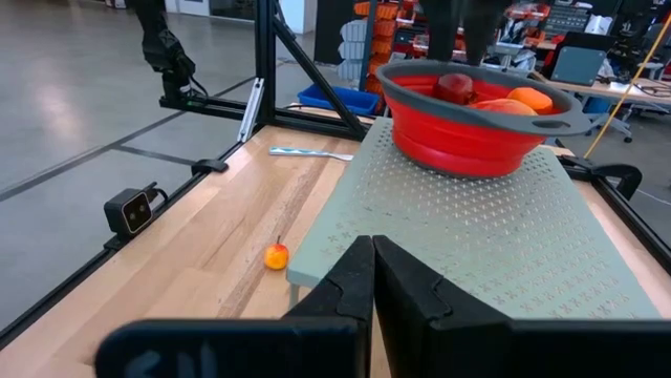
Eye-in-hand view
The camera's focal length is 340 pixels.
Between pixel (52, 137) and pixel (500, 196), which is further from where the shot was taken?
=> Pixel (52, 137)
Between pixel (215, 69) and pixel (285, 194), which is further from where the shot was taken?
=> Pixel (215, 69)
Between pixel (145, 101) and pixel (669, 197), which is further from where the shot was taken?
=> Pixel (145, 101)
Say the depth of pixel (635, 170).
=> 0.67m
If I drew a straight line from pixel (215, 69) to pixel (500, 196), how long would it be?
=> 4.24m
